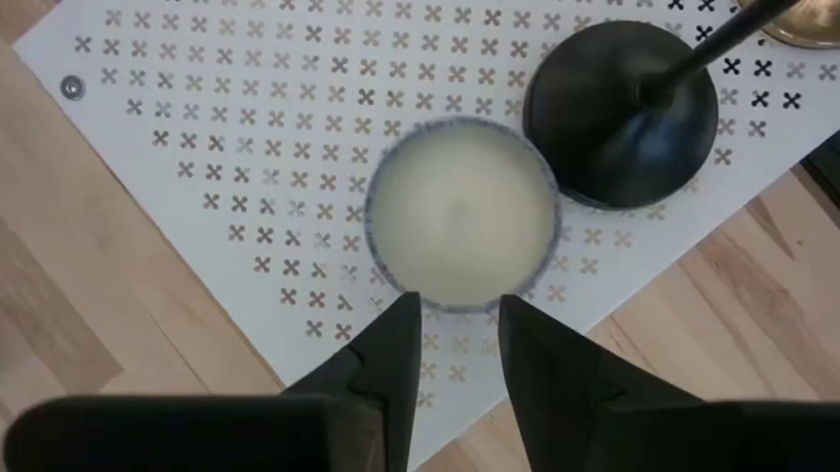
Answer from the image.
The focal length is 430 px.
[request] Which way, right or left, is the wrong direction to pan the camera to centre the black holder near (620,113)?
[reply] left
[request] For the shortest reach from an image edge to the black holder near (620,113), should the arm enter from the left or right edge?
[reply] right
